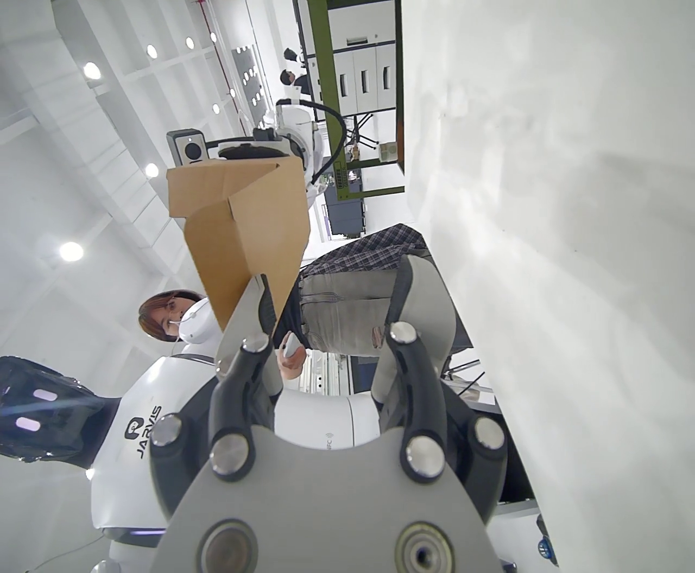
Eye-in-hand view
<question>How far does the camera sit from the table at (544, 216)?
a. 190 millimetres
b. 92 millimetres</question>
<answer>a.</answer>
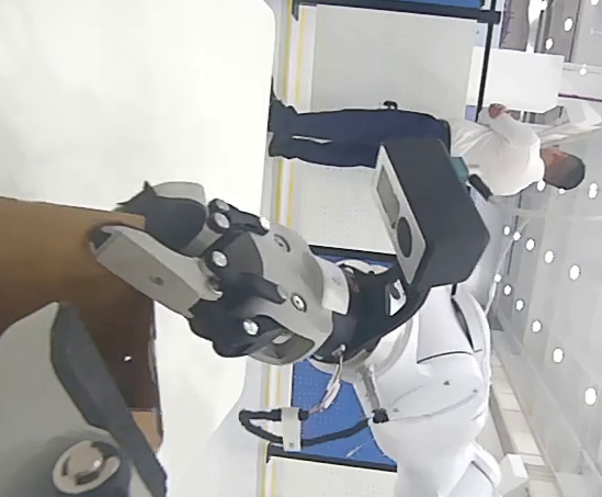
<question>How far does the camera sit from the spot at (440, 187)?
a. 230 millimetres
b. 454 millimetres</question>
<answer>a.</answer>
